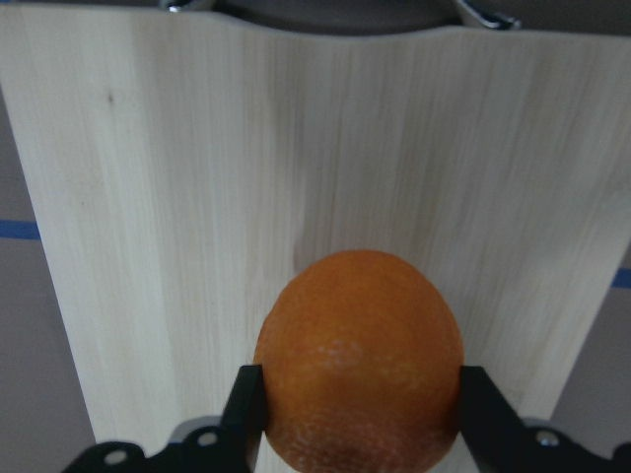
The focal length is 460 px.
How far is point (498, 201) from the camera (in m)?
0.187
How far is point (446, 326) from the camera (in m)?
0.149
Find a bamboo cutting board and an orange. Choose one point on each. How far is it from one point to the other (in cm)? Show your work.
Bamboo cutting board: at (207, 152), depth ≈ 18.6 cm
Orange: at (358, 354), depth ≈ 13.0 cm
Gap in the image plane ≈ 8.8 cm
Depth gap = 18.6 − 13.0 = 5.6 cm
Distance = √(gap in the image plane² + depth gap²) = √(8.8² + 5.6²) = 10.4 cm
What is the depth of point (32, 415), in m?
0.278
